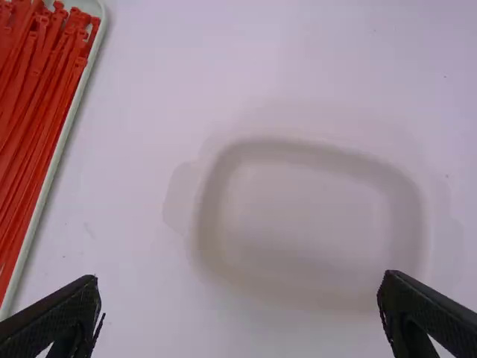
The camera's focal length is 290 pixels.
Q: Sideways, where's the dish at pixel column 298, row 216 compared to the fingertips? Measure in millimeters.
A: 53 mm to the right
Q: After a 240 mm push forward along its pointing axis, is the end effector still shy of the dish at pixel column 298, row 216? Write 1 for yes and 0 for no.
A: 0
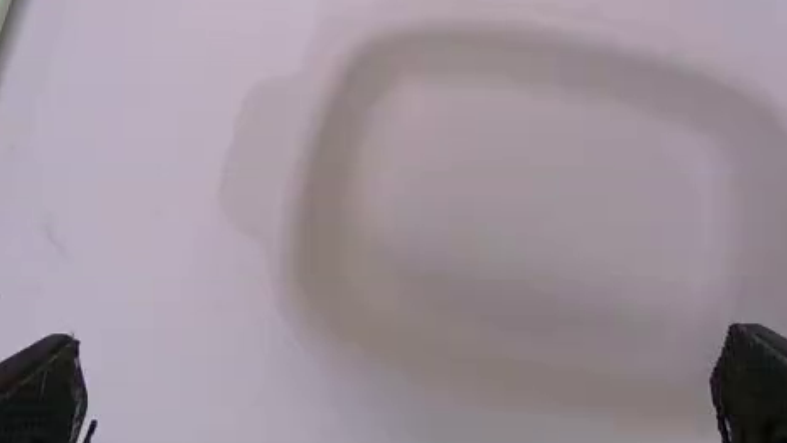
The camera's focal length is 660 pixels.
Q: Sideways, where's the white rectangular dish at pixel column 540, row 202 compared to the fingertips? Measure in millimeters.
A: 56 mm to the right
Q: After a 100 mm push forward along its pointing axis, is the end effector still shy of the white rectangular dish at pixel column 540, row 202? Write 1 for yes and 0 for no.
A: 1
